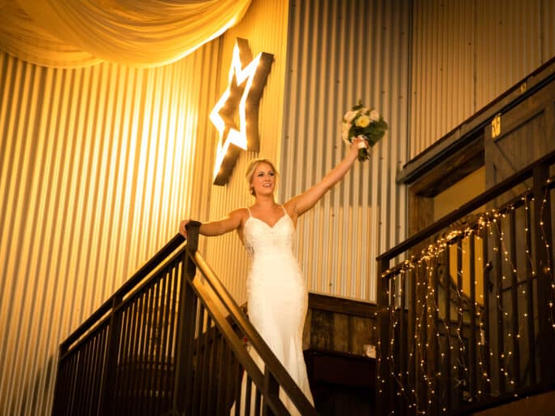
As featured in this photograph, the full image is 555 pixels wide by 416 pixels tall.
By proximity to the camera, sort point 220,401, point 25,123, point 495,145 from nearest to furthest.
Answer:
1. point 220,401
2. point 495,145
3. point 25,123

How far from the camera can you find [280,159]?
8.22 meters

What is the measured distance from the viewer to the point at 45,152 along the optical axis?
33.1ft

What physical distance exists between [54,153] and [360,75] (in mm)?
3760

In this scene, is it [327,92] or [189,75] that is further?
[189,75]

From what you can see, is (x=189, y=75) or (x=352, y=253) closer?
(x=352, y=253)

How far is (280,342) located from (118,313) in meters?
1.54

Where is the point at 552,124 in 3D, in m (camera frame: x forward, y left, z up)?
(6.33, -2.00, 0.60)

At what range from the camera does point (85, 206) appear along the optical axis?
10.0 meters

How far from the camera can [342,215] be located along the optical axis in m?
8.28

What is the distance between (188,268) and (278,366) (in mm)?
1488

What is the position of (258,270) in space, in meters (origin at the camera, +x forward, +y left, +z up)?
(5.58, 0.12, -0.40)

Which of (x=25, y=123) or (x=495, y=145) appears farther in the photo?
(x=25, y=123)

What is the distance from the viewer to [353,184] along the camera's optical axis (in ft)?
27.6

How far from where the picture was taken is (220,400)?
14.2 feet

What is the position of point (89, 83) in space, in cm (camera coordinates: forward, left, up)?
(1048, 227, 151)

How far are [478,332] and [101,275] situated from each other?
4345 millimetres

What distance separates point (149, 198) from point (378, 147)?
307cm

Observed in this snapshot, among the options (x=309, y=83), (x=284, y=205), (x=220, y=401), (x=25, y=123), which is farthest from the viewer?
(x=25, y=123)

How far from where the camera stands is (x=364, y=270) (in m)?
8.17

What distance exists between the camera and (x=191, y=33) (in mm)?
9511

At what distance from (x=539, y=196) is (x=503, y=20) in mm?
3415

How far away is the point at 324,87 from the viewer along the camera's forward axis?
8.61 meters
